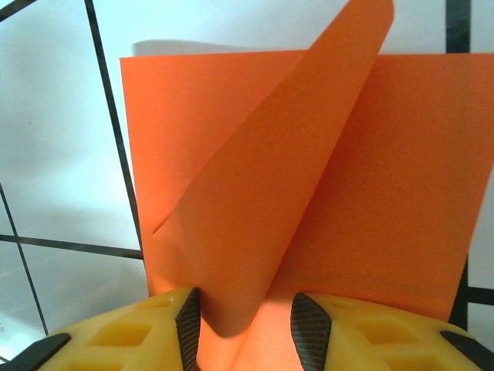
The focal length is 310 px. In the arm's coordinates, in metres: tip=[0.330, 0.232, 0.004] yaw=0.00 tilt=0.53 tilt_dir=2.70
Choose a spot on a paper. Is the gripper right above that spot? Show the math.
Paper: at (249, 220)
Spot straight below the gripper: (253, 301)
Gap right in the picture ≈ 0.002 m
Gap up in the picture ≈ 0.028 m
Picture right, in the arm's axes = (cos(yaw), sin(yaw)) = (cos(0.00), sin(0.00)) = (1.000, 0.000)
Picture up, in the arm's axes = (-sin(yaw), cos(yaw)) = (0.000, 1.000)
Move = gap right × picture right + gap up × picture up = 0.002 × (1.000, 0.000) + 0.028 × (0.000, 1.000) = (0.002, 0.028) m
New position = tip + move = (0.330, 0.232) + (0.002, 0.028) = (0.332, 0.260) m
Length of the move = √(0.002² + 0.028²) = 0.028 m
Lined up (within 0.02 m)? 0.028 ≥ 0.02, so no
